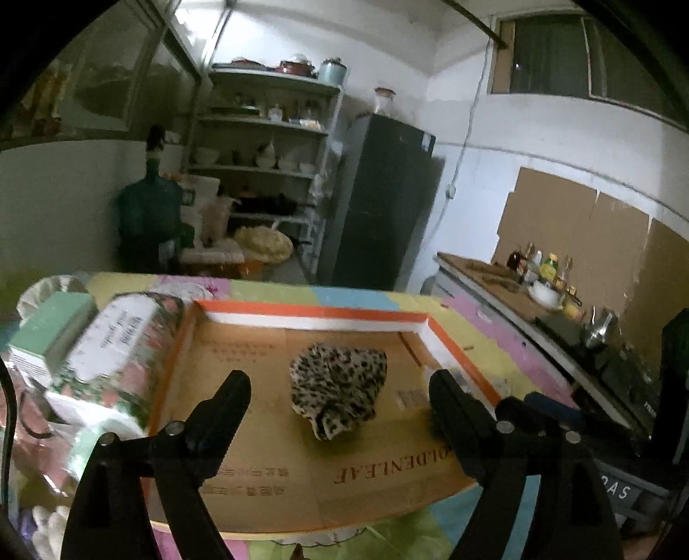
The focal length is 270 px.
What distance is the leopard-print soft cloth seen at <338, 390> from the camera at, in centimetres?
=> 19.9
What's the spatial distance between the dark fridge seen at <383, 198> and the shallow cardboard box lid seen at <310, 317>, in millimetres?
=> 1706
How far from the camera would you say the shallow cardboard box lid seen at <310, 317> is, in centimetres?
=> 29.7
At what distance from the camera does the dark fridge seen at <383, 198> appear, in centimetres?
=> 179.2
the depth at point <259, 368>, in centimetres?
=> 23.2
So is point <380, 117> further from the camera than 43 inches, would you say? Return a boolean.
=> true
